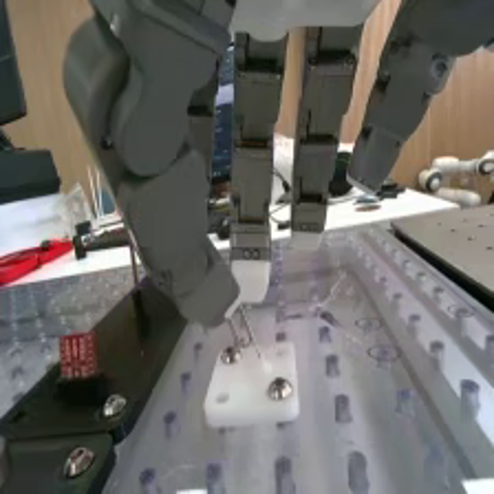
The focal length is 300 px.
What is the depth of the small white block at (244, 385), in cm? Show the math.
Real size ≈ 3.9 cm
Opposite edges: (208, 390), (296, 380)
Size in the image = √((296 - 208)² + (390 - 380)²) = 89 px
Depth = focal length · real size / size in the image = 300 · 3.9 / 89 = 13.1 cm
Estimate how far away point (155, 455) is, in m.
0.119
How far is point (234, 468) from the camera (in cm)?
10.8
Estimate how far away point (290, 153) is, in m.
1.004
